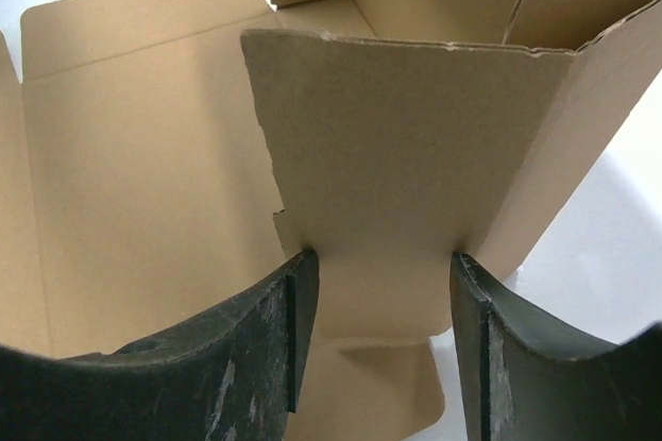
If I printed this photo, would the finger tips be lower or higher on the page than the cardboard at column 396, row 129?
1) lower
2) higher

1

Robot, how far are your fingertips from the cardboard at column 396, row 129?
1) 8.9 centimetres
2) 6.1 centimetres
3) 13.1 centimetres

2

